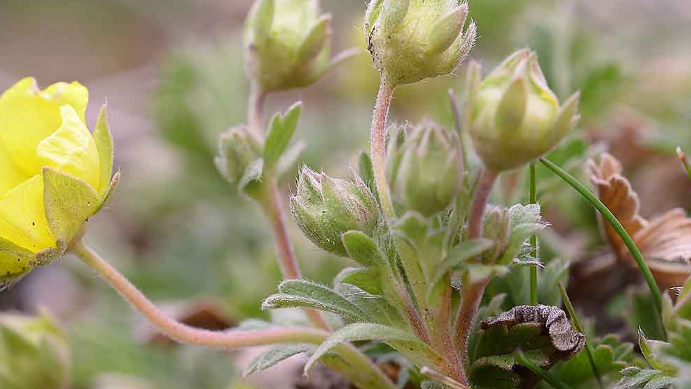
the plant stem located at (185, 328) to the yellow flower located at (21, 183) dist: 1.6 centimetres
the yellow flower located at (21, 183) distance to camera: 10.4 centimetres
